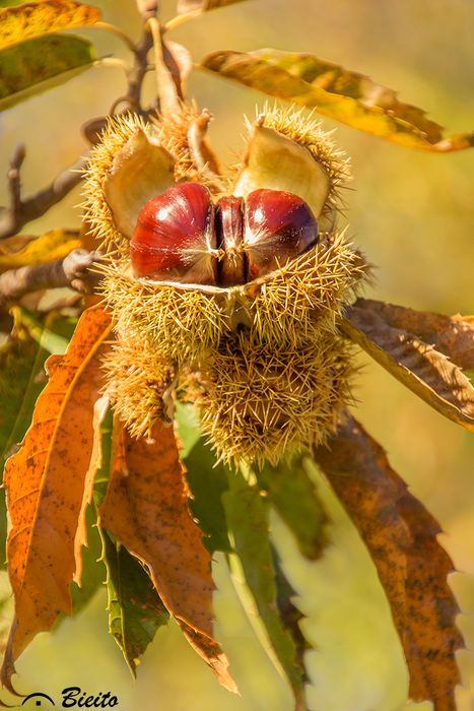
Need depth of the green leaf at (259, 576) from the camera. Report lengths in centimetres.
Around 38.8 cm.
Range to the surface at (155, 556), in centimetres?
Around 34.8 cm.
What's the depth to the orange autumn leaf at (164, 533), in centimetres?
Around 35.1 cm.
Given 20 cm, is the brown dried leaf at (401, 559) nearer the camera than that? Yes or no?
No.
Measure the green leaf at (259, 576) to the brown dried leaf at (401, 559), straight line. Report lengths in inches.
Around 1.6 in.
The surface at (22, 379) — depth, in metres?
Around 0.395 m.
